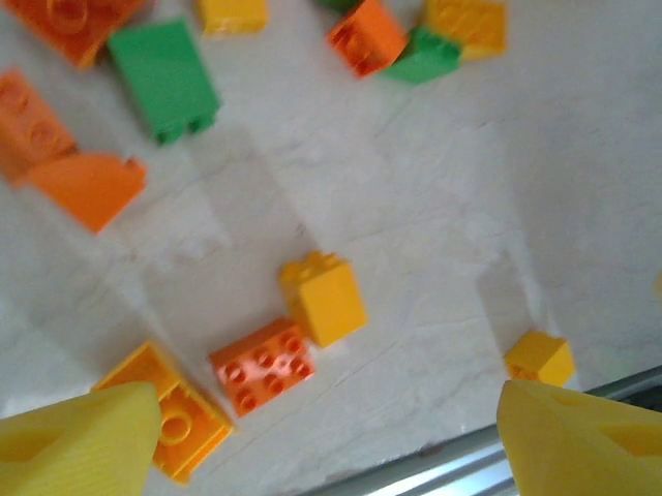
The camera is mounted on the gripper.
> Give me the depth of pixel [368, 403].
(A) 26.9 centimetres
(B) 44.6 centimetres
(A) 26.9 centimetres
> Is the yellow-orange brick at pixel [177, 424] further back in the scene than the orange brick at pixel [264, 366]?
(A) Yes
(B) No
(B) No
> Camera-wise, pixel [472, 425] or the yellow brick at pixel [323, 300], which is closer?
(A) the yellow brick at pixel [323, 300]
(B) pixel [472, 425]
(A) the yellow brick at pixel [323, 300]
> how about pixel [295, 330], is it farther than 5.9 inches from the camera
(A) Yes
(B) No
(A) Yes
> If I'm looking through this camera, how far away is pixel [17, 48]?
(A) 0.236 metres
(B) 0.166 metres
(B) 0.166 metres
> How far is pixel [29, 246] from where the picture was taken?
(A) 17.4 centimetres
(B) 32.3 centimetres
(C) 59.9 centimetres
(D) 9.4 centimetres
(A) 17.4 centimetres
